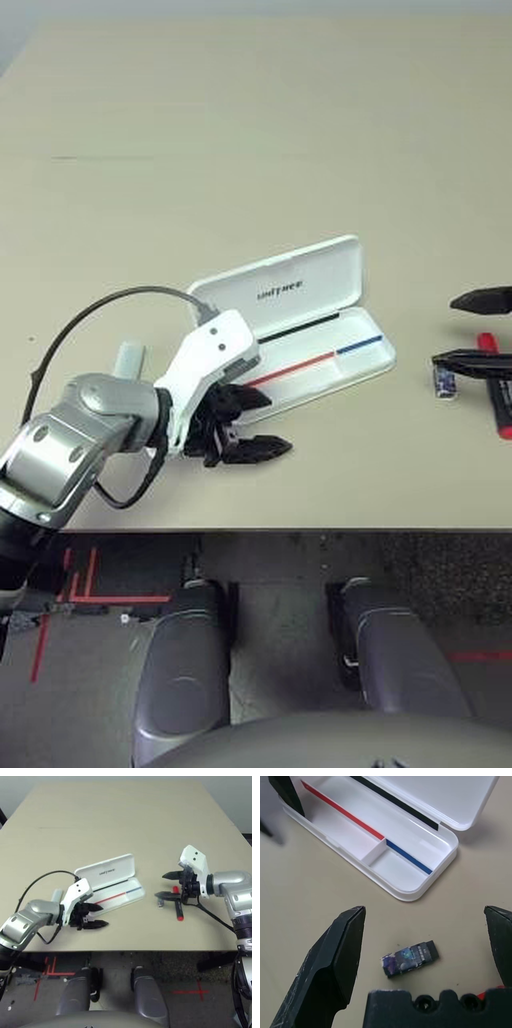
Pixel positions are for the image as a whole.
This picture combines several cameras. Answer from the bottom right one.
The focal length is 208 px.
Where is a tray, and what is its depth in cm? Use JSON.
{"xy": [400, 865], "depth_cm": 20.0}
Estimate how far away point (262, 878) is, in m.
0.202
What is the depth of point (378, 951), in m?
0.172
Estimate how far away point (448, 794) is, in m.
0.188
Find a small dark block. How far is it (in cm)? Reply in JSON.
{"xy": [409, 958], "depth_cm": 16.0}
